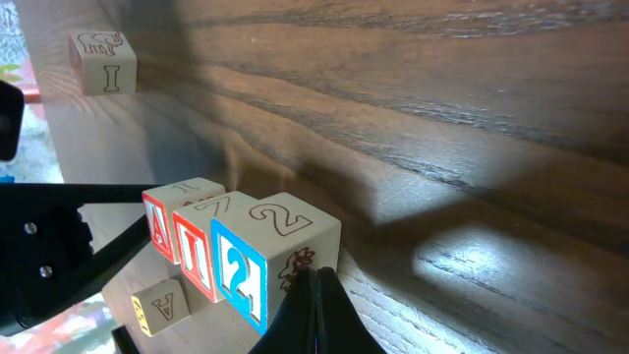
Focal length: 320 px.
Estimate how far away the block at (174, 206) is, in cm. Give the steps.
True size: about 3.4 cm
Edges: (152, 240), (192, 179)
Apparent size = sqrt((192 - 152)^2 + (240 - 179)^2) = 73 px
Depth = focal length * true size / apparent size = 320 * 3.4 / 73 = 14.9 cm
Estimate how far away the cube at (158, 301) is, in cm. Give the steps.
True size: about 3.2 cm
Edges: (151, 286), (169, 325)
Apparent size = sqrt((169 - 151)^2 + (325 - 286)^2) = 43 px
Depth = focal length * true size / apparent size = 320 * 3.2 / 43 = 23.8 cm
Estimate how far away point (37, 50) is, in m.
0.52
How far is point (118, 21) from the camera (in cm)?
20.4
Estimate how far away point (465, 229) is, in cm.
7.3
